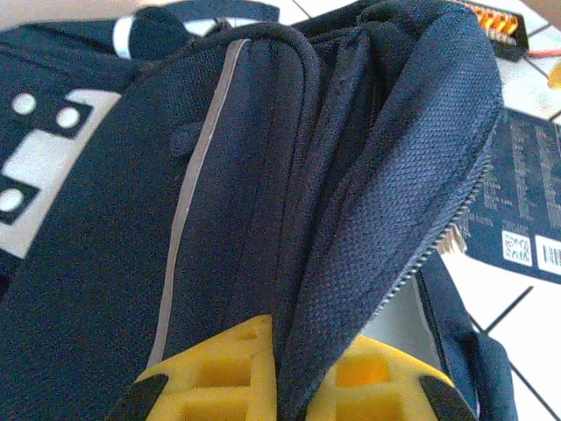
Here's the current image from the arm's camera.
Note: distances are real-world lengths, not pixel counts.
<question>Between the spot at (209, 370) and the spot at (18, 388), how far is it? No need to be exact.</question>
<answer>I'd say 6 inches.</answer>
<question>Between the spot at (427, 52) and the spot at (427, 386), how far is it? No need to be exact.</question>
<answer>I'd say 3 inches.</answer>
<question>Between the spot at (467, 94) and the spot at (489, 29), how far is it? No need to be exact.</question>
<answer>I'd say 17 inches.</answer>
<question>Give me the range from the camera to the spot at (18, 388). No need to be exact.</question>
<answer>Roughly 6 inches.</answer>
<question>Along the optical axis, what's the offset from the spot at (427, 386) to the spot at (489, 29)? No need to be exact.</question>
<answer>Depth difference is 13 inches.</answer>
